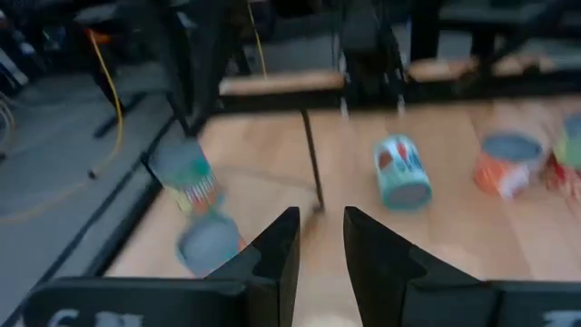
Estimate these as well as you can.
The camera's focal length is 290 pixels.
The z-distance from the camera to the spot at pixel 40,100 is 3384 millimeters.
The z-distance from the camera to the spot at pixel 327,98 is 617 millimeters.
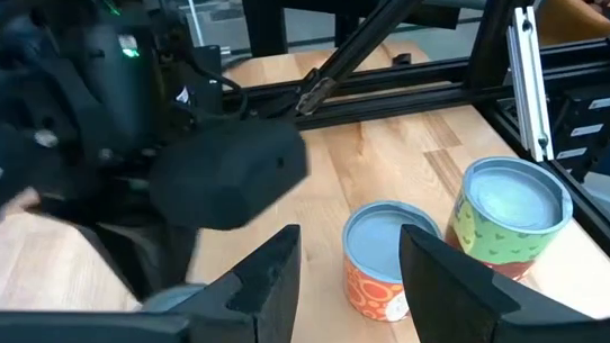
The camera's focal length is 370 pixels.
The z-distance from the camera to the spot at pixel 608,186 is 857 millimeters.
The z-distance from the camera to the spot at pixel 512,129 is 384 millimeters.
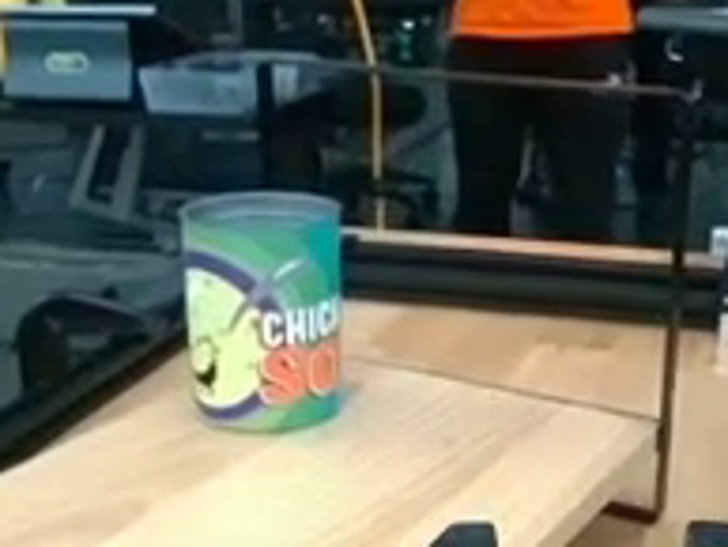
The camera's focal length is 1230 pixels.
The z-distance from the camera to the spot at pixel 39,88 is 2148 millimeters.
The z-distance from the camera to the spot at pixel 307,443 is 481 millimeters.
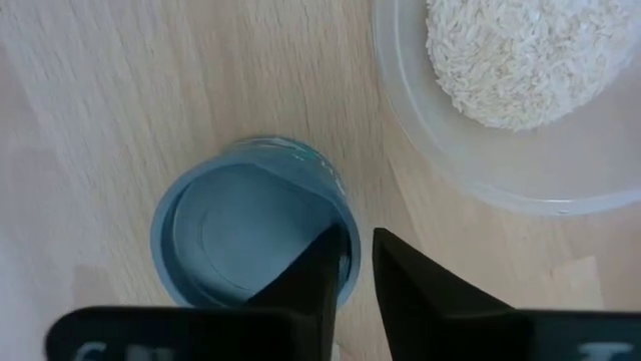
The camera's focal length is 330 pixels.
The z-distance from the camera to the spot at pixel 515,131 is 152 millimeters.
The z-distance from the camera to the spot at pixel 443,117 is 144 millimeters.
